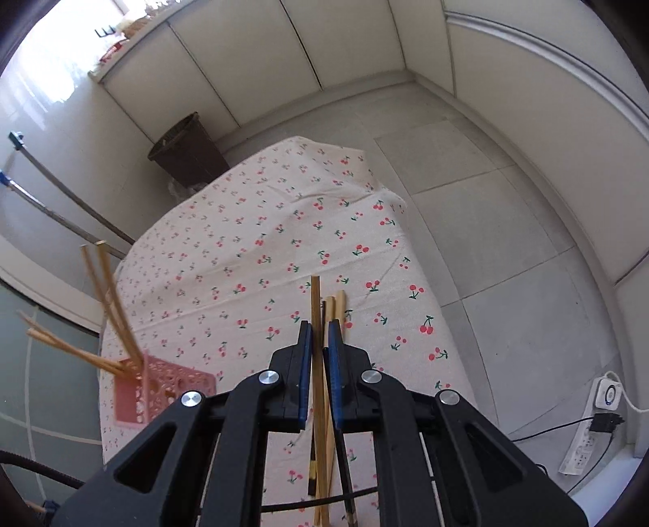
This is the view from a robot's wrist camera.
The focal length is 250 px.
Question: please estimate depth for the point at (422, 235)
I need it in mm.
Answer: 537 mm, roughly.

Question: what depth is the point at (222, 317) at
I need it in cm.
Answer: Estimated at 28.8 cm.

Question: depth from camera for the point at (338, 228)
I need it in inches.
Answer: About 11.5 in.

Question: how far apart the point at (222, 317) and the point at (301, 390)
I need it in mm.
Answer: 241 mm or so.

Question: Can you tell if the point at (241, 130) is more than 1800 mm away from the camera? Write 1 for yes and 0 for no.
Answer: 0

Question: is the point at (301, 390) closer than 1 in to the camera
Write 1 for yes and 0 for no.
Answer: 0

